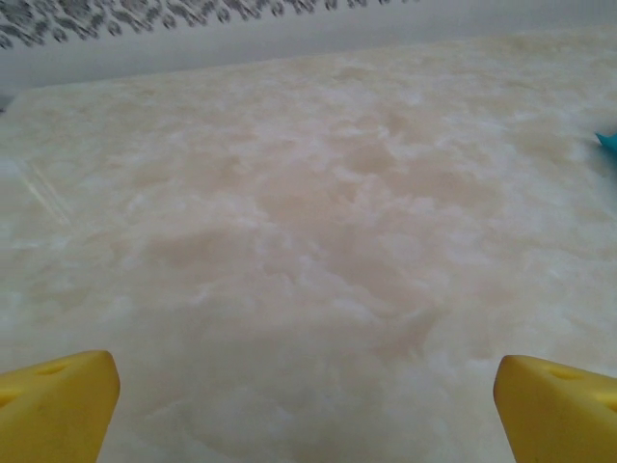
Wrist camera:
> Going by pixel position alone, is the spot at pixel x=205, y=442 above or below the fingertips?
below
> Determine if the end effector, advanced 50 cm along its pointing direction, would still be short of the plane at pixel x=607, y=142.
no
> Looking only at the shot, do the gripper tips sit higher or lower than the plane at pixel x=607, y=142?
lower
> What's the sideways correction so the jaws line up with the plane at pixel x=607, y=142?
0.222 m right
